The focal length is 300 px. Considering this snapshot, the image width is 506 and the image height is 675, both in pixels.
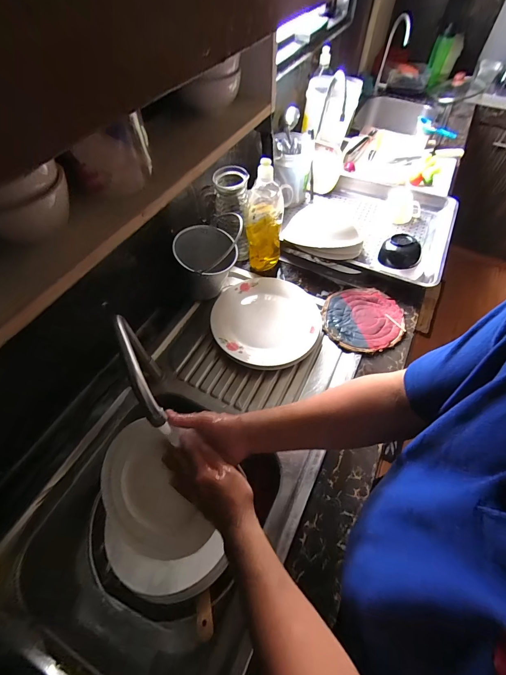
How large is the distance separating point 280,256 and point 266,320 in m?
0.251

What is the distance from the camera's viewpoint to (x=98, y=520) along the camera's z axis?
51.1 centimetres

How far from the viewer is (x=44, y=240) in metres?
0.338

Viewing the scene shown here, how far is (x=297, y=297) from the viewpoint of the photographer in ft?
2.452

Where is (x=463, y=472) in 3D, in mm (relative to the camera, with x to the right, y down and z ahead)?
(162, 104, 230)

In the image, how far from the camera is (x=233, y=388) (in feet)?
2.110

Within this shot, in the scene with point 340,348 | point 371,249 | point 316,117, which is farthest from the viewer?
point 316,117

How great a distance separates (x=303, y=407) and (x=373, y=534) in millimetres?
168

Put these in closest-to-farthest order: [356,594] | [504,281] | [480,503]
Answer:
[480,503] < [356,594] < [504,281]

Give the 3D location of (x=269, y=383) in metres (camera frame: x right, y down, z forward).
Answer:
(0.035, 0.095, 0.632)

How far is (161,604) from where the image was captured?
1.666ft

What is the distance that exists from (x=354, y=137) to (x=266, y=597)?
1.400 meters

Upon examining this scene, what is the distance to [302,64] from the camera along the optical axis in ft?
3.147

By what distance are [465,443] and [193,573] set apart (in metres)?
0.502

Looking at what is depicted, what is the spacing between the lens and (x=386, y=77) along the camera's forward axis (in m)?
1.416

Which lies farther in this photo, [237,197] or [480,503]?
[237,197]

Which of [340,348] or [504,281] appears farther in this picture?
[504,281]

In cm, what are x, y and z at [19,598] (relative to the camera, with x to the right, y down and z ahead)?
(-35.3, 39.4, 46.9)

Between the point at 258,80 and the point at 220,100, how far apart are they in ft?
0.247

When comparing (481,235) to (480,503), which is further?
(481,235)

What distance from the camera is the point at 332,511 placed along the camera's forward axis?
0.517 metres

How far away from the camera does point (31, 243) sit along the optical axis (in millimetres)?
331

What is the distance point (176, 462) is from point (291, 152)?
875mm
